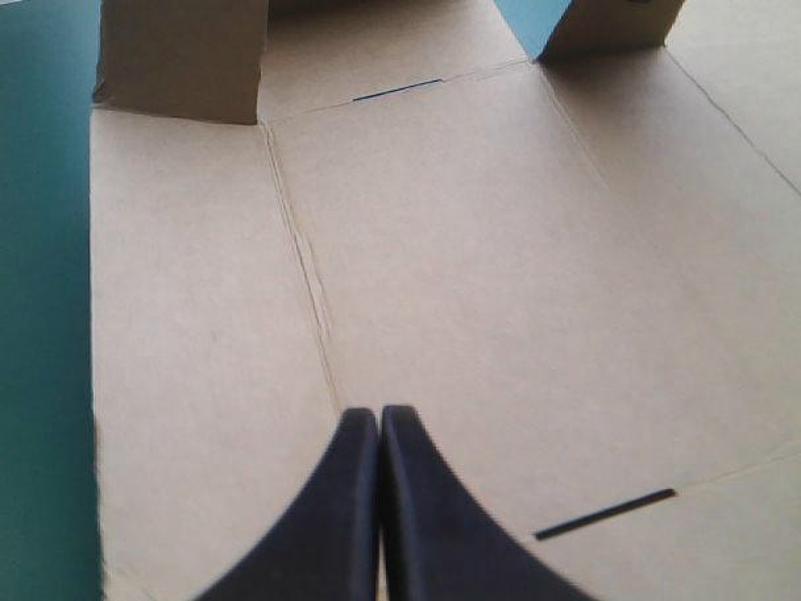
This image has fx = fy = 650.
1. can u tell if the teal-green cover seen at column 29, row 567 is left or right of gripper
left
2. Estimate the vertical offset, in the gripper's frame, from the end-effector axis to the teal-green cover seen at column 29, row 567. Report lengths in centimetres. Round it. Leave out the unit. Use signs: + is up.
-12
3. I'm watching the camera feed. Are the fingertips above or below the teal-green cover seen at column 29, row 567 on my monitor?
above
